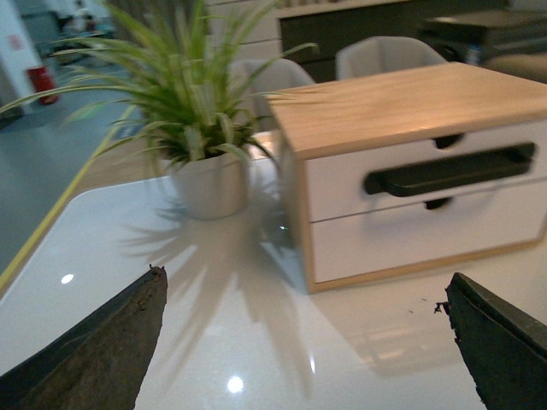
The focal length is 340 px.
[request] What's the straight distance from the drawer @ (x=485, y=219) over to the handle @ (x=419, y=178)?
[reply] 15.4cm
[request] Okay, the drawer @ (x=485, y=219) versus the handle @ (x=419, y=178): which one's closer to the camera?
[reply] the handle
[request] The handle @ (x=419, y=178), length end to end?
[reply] 18.9cm
